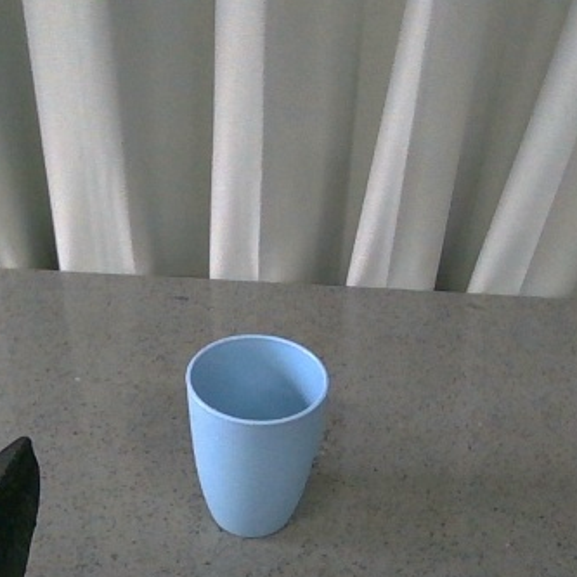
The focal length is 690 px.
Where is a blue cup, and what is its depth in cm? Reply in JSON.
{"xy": [259, 387], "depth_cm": 42.8}
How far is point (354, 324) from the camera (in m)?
0.620
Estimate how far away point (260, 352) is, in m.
0.415
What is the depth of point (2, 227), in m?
0.666
